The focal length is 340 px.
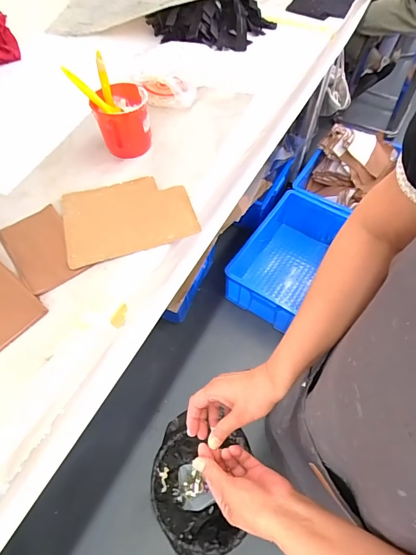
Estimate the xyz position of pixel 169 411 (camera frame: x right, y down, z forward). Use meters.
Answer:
(-0.138, 0.478, 1.227)

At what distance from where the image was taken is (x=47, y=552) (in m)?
1.009

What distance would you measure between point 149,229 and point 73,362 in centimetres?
26.8

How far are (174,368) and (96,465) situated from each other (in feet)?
1.322

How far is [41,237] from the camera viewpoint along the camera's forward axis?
650mm

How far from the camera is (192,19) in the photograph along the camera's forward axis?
1022mm

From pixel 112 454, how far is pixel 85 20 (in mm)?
1502

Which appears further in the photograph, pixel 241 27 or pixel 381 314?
pixel 241 27

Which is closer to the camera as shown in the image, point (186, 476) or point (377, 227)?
point (377, 227)

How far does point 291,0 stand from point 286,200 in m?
0.718

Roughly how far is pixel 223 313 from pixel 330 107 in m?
1.101

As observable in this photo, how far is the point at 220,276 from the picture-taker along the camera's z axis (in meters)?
1.445

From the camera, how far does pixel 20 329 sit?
54.4 centimetres

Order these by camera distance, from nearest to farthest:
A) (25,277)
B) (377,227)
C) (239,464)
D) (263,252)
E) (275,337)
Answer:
(377,227), (239,464), (25,277), (275,337), (263,252)

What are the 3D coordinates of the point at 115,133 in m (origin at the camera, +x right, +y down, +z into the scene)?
(-0.190, -0.295, 0.708)

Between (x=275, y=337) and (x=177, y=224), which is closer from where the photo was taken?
(x=177, y=224)

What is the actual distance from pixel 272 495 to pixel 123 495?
0.965 meters

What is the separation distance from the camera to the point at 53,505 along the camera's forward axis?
3.498 feet

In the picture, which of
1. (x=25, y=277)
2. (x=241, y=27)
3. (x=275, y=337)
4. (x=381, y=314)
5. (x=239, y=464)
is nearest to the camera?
(x=381, y=314)

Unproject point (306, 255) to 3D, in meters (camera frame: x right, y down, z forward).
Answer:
(0.458, -0.101, 1.595)

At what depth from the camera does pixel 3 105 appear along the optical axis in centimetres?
106.0

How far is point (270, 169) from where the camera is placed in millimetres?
1357

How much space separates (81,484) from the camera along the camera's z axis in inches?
43.45
